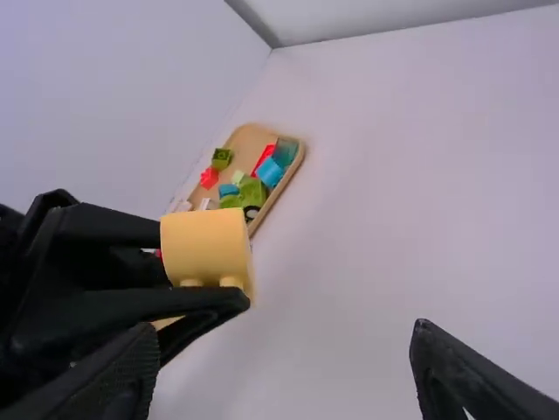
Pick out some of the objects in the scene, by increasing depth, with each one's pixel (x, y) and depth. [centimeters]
1. blue toy block: [270, 172]; 48.9 cm
2. green toy block: [253, 192]; 49.6 cm
3. teal toy block: [286, 150]; 50.4 cm
4. green toy block: [227, 201]; 53.2 cm
5. green toy block: [238, 175]; 53.8 cm
6. red toy block: [269, 149]; 54.6 cm
7. white toy block: [206, 204]; 54.7 cm
8. blue toy block: [224, 189]; 55.3 cm
9. wooden tray: [247, 143]; 64.5 cm
10. green toy block: [222, 158]; 65.5 cm
11. red toy block: [210, 177]; 65.8 cm
12. white toy block: [183, 206]; 70.1 cm

